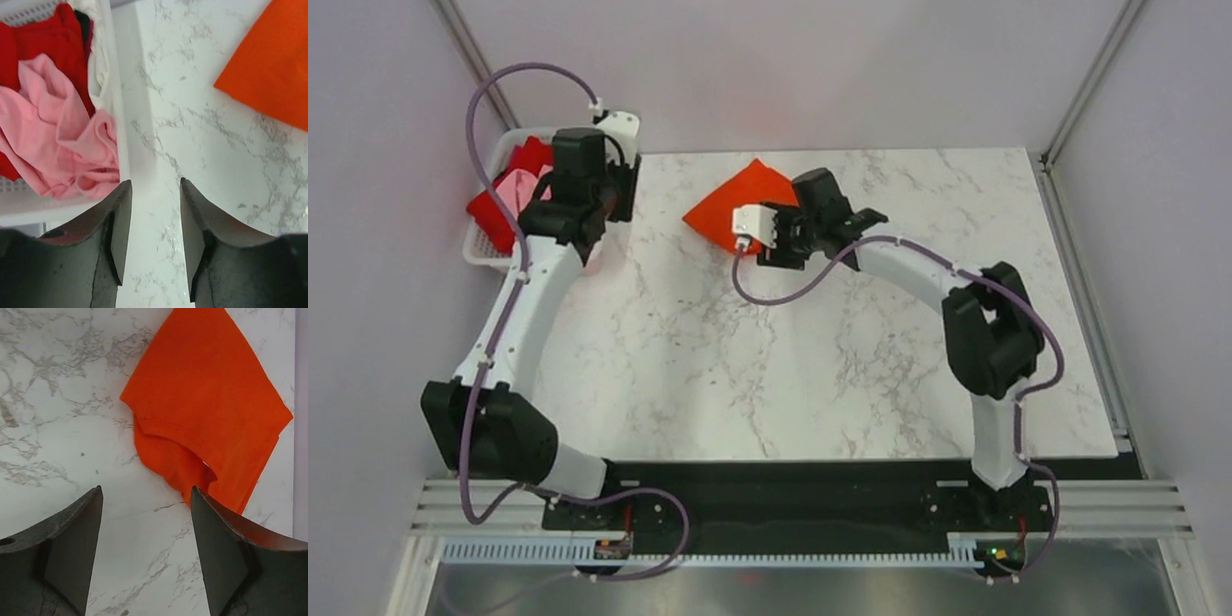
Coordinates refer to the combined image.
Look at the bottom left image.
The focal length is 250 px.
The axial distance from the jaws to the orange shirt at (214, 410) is 13.1 centimeters.
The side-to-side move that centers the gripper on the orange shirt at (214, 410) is 7.2 centimeters to the right.
